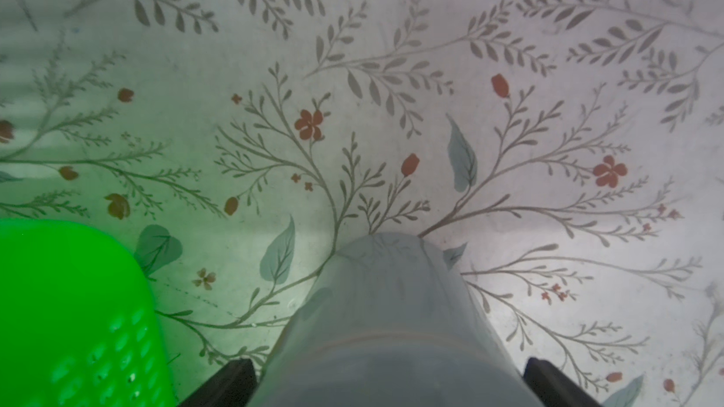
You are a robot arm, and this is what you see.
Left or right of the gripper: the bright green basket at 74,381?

left

